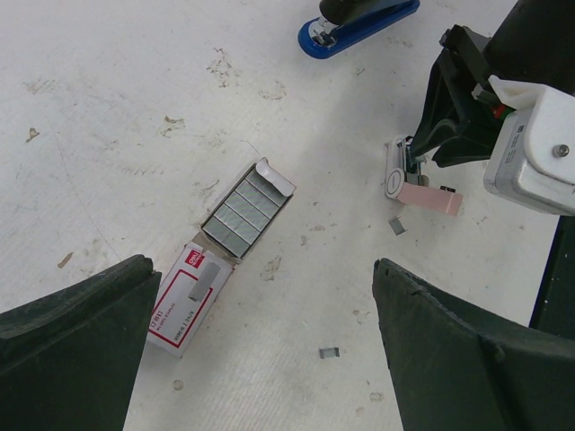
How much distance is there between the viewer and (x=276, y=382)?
0.883 feet

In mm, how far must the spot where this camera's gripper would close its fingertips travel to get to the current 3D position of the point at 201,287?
116

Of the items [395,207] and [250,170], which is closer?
[250,170]

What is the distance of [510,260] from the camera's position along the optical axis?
0.363 m

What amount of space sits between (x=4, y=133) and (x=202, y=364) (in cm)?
20.8

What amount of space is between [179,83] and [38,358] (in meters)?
0.272

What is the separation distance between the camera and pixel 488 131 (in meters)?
0.220

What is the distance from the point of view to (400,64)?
0.388 meters

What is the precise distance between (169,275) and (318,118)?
0.185m

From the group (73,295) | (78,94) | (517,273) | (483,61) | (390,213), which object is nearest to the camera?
(73,295)

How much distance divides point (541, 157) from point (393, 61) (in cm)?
25.6

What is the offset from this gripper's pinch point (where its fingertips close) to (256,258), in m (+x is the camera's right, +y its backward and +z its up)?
(-0.013, -0.140, -0.013)

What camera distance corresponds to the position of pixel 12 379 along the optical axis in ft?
0.222

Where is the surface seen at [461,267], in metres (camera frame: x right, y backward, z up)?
(0.153, -0.345, -0.045)

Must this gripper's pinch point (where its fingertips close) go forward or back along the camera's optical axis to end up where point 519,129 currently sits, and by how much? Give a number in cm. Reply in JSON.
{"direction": "forward", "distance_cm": 2.6}

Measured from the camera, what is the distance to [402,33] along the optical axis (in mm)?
401

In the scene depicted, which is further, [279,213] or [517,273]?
[517,273]

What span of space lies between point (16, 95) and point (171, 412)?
0.797 ft

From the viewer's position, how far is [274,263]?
0.960 feet

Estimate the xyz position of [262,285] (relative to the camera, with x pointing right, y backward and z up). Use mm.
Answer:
(-18, -285, -52)

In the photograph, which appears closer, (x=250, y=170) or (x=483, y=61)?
(x=483, y=61)

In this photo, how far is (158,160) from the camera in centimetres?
28.7

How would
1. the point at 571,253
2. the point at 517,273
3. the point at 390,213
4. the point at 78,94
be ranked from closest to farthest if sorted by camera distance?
the point at 78,94 < the point at 390,213 < the point at 517,273 < the point at 571,253

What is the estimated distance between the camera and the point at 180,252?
27.3cm

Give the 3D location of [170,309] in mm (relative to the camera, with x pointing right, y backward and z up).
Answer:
(-73, -240, -59)

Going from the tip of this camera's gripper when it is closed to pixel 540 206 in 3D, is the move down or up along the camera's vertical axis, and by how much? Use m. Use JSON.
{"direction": "up", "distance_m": 0.023}

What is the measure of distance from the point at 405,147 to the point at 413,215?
5.9 cm
